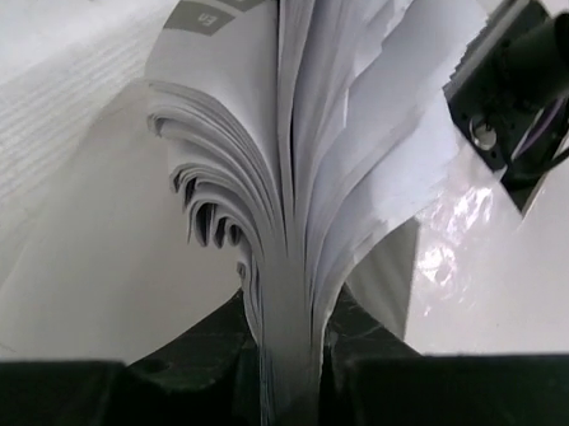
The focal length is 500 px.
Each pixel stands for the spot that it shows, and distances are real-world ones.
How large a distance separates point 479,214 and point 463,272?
2.01 inches

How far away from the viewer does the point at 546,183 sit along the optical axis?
0.429m

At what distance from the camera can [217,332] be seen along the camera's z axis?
3.61 inches

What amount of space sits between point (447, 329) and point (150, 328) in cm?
20.7

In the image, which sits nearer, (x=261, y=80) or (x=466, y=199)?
(x=261, y=80)

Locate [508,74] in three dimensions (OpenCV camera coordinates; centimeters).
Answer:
(19.0, -11.8, 41.0)

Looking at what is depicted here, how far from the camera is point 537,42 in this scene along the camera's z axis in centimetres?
38.0

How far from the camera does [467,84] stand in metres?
0.402

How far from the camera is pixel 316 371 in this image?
83 mm

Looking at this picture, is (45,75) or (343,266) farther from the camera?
(45,75)

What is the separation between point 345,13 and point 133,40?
0.222m

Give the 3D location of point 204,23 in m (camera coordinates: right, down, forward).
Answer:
(-0.014, -0.034, 0.090)

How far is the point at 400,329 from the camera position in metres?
0.322

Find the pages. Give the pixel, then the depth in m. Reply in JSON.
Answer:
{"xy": [301, 121], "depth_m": 0.081}

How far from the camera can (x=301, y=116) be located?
3.18 inches

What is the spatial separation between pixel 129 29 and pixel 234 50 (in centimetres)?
21.4

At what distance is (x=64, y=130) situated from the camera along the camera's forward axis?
246 mm
